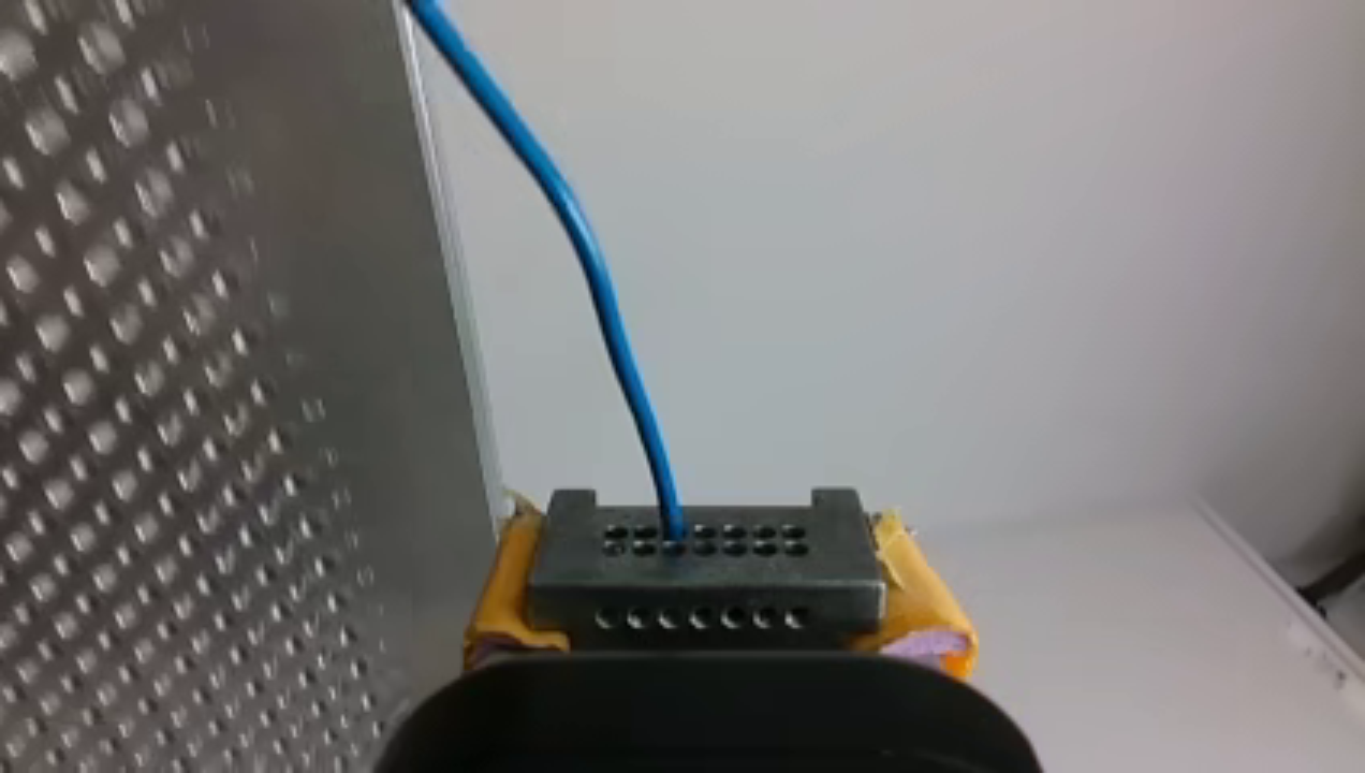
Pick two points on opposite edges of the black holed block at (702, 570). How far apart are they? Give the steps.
Real span ≈ 4.2 cm
Edges: (532, 570), (877, 570)
Apparent span = 877 − 532 = 345 px
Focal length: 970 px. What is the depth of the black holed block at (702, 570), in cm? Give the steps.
Distance = focal length × real span ÷ apparent span = 970 × 4.2 ÷ 345 = 11.8 cm
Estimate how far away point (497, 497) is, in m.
0.364
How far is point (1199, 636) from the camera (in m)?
1.270
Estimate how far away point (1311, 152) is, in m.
1.181
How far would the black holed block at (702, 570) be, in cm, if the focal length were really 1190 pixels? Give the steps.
Distance = focal length × real span ÷ apparent span = 1190 × 4.2 ÷ 345 = 14.5 cm
